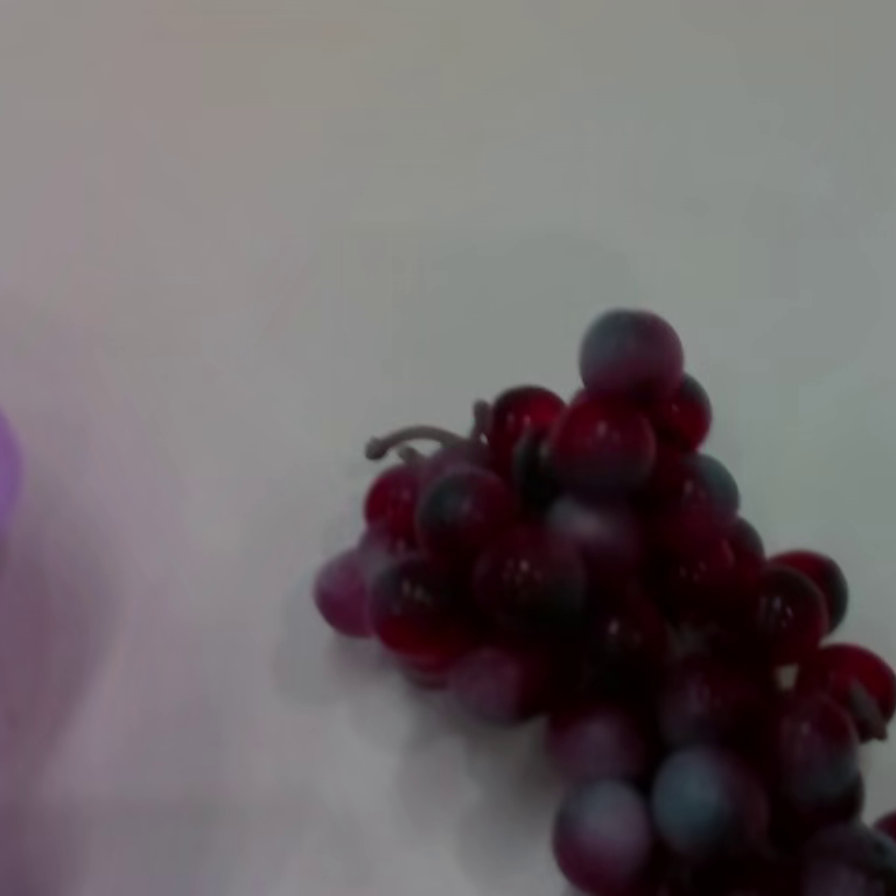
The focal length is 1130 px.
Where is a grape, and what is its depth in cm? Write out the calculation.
Location: (631, 353)
Endpoints: (581, 355), (682, 355)
Size in pixels = 682 - 581 = 101 px
True size: about 1.8 cm
Distance = focal length * true size / size in pixels = 1130 * 1.8 / 101 = 20.1 cm
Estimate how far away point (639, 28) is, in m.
0.381
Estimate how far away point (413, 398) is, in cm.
28.8
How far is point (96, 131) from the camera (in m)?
0.344
